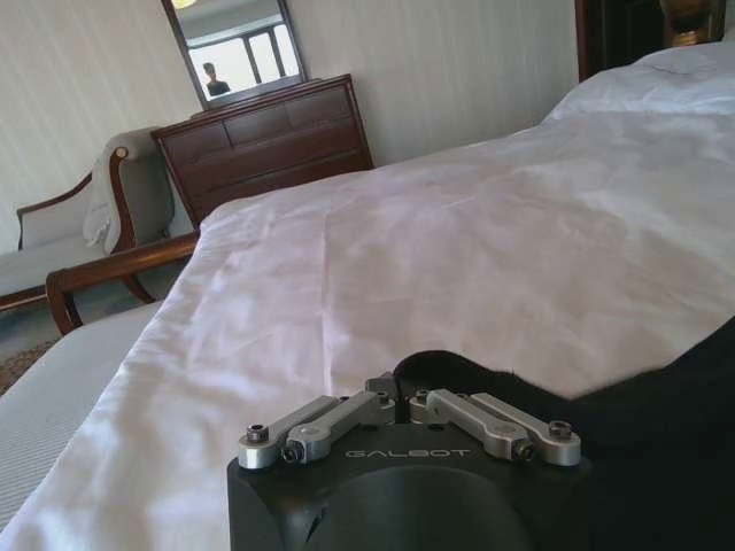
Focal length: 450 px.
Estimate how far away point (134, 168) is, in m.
2.425
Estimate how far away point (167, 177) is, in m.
2.837
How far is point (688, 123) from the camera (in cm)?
81.8
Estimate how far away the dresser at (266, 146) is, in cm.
257.1
